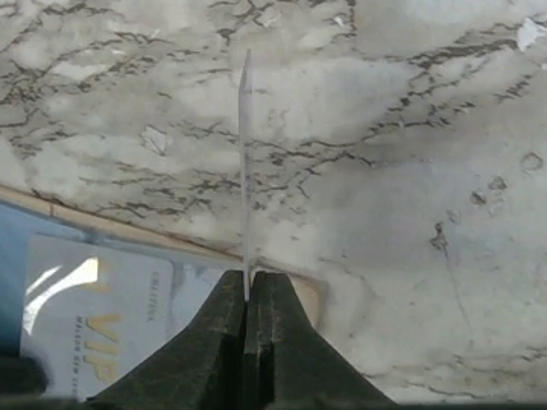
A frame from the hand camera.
Please report the distance between the lens and the point at (286, 216). Give it in m. -> The depth is 0.217 metres.
Distance of the point at (286, 216) relative to the point at (190, 12), in m? -> approx 0.073 metres
Depth of the point at (190, 12) from the viewer, in m? -> About 0.214 metres.
How far do you reckon the point at (307, 18) is from the point at (401, 328), in m? -> Close to 0.103 metres.
Check whether the distance from the camera to the point at (401, 328) exceeds 0.1 metres. -> yes
how about the point at (230, 129), is it farther than 0.1 metres from the camera -> yes
What's the length of the vector from the point at (8, 32) to the point at (230, 129), in m? -> Estimated: 0.088 metres.
